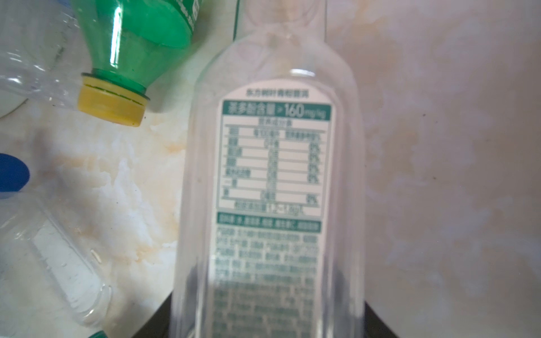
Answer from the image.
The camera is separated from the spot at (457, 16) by 10.0 centimetres.
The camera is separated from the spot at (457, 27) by 10.0 centimetres.
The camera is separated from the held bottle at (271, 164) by 5.0 centimetres.
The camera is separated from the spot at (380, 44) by 10.8 centimetres.
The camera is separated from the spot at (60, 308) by 14.8 centimetres.
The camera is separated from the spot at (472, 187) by 9.3 centimetres.
